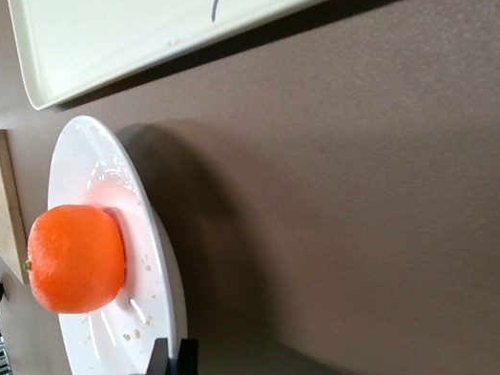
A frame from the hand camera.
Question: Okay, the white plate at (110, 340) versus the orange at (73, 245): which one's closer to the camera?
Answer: The orange.

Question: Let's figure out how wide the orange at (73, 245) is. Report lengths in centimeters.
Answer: 5.5 centimeters.

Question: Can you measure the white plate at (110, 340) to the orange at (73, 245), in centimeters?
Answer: 9.7 centimeters.

